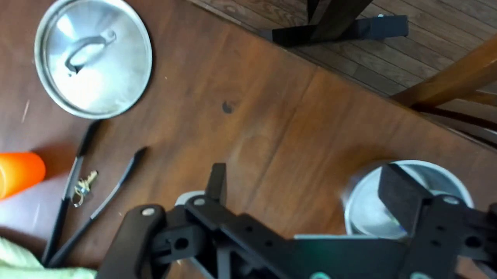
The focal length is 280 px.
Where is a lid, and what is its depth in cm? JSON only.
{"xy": [93, 54], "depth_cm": 45.1}
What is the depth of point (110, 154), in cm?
47.3
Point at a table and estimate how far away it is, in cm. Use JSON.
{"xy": [186, 97], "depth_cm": 45.2}
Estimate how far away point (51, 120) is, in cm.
47.2
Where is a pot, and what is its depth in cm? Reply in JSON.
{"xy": [367, 205], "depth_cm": 43.7}
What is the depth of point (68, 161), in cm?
47.8
